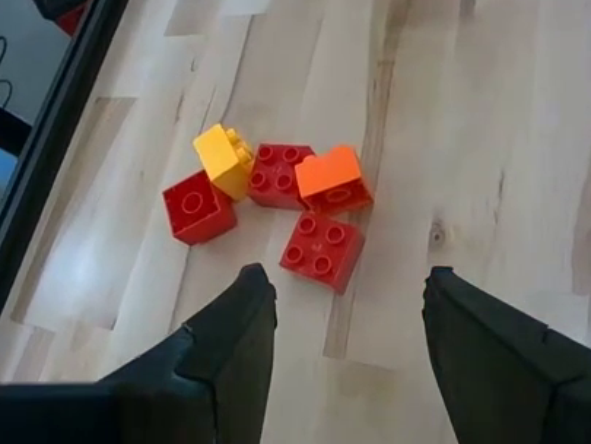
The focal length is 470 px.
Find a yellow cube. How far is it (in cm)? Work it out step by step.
Location: (223, 151)
Endpoints: (211, 127), (245, 195)
Span in the image = sqrt((245 - 211)^2 + (195 - 127)^2) = 76 px
Physical span: about 4.3 cm
Depth = focal length * physical span / span in the image = 470 * 4.3 / 76 = 26.6 cm
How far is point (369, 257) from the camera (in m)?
0.246
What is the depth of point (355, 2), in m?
0.313
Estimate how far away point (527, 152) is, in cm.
23.8
